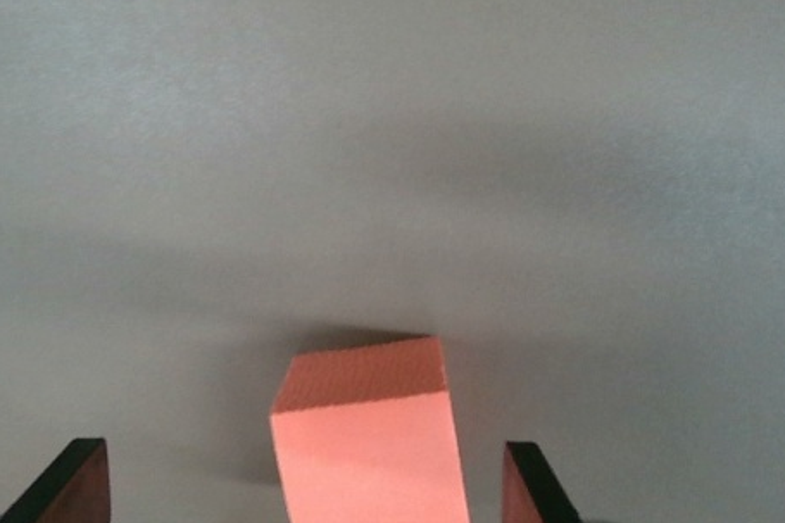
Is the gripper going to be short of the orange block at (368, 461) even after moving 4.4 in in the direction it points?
no

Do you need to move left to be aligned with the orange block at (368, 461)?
no

